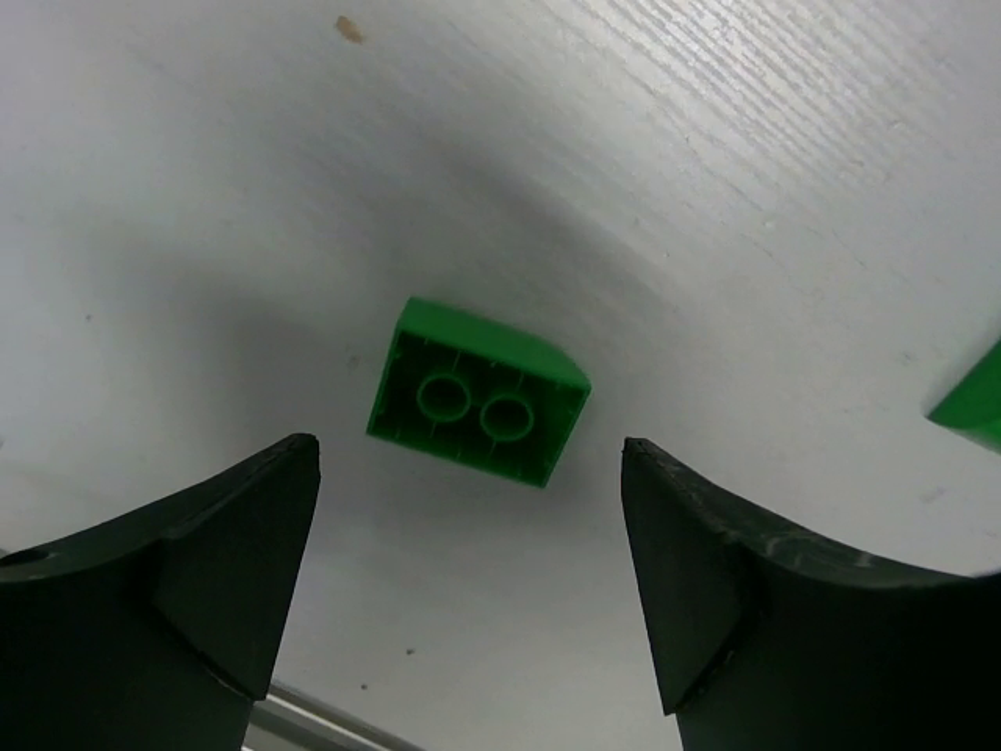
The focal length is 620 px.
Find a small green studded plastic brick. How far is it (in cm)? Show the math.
Pixel: (480, 395)
Endpoints: (387, 363), (573, 423)
Span in pixels = √((573 − 387)² + (423 − 363)²) = 195 px
Real span ≈ 4.7 cm
Depth = focal length × real span ÷ span in pixels = 620 × 4.7 ÷ 195 = 14.9 cm
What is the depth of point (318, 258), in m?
0.156
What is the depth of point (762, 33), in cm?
12.8
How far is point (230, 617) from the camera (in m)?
0.102
